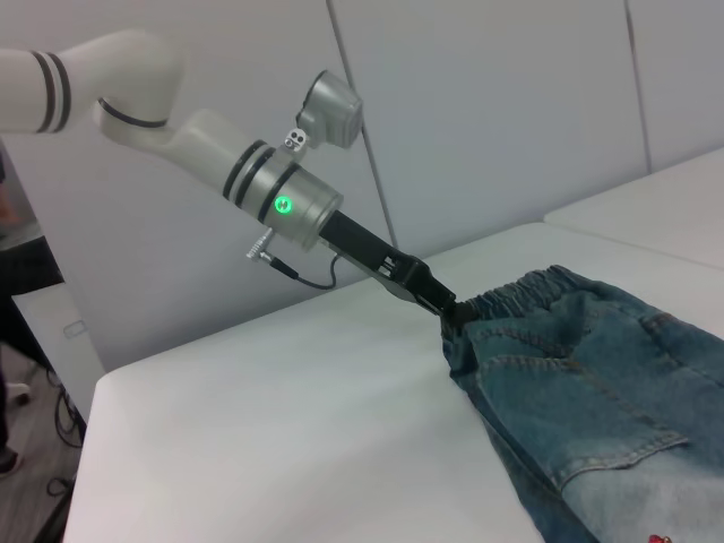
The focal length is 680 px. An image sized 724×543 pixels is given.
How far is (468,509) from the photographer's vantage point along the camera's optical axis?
40.4 centimetres

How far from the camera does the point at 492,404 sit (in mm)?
485

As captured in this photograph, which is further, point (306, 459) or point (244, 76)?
point (244, 76)

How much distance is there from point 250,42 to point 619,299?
1.566 feet

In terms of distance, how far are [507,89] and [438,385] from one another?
44.5cm

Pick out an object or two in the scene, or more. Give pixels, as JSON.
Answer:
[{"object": "waist", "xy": [520, 296]}]

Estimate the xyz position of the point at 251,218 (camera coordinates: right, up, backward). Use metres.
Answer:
(-0.143, 0.066, -0.831)

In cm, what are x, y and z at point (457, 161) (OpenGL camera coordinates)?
(11.1, 14.1, -86.3)

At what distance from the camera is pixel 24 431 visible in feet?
9.141

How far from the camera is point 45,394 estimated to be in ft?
10.250

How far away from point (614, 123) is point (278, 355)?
1.749 ft

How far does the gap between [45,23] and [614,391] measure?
0.645 m

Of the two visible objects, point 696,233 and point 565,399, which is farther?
point 696,233

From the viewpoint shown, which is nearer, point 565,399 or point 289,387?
point 565,399

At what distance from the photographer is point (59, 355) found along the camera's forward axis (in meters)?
1.666

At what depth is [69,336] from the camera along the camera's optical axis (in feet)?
5.435

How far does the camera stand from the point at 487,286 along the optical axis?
0.739 m

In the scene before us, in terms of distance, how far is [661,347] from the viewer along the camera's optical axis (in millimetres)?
487
